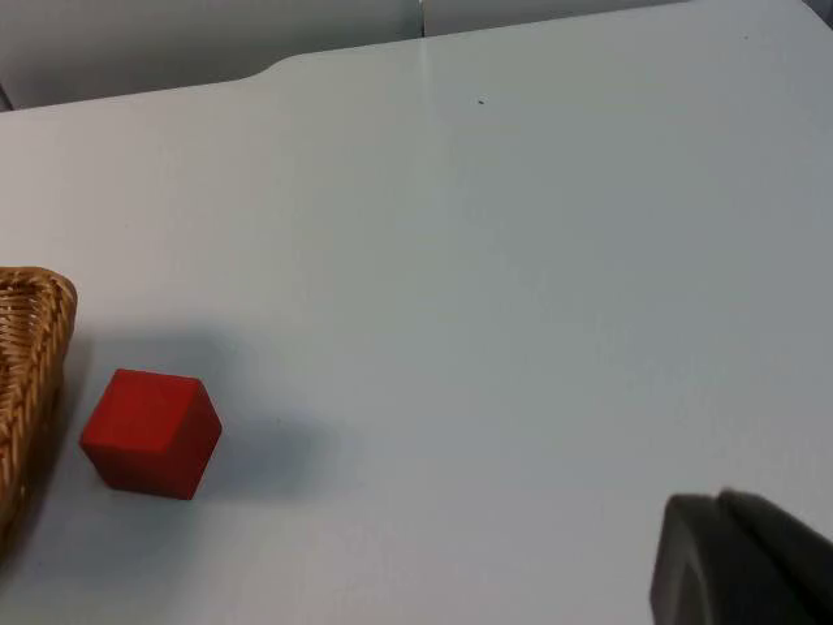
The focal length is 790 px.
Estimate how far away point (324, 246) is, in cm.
55.2
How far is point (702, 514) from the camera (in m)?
0.109
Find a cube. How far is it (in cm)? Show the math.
Pixel: (150, 432)
Edge pixels: (86, 423), (216, 443)
Span in the image = √((216 − 86)² + (443 − 423)²) = 132 px
Real span ≈ 6.8 cm
Distance from the camera = focal length × real span ÷ span in the image = 790 × 6.8 ÷ 132 = 40.7 cm
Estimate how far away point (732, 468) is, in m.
0.408
